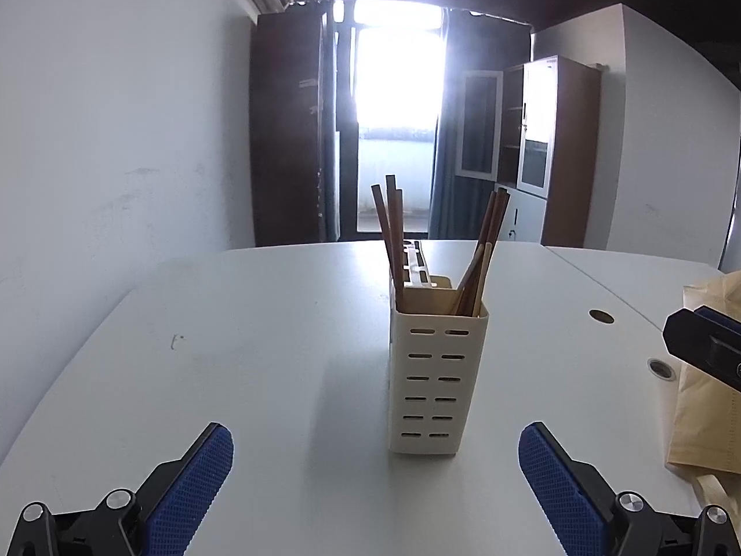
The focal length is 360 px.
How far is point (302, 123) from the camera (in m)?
1.883
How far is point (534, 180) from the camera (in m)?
2.183
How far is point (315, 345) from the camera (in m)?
0.526
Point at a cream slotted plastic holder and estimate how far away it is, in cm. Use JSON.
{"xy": [435, 350], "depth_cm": 26.7}
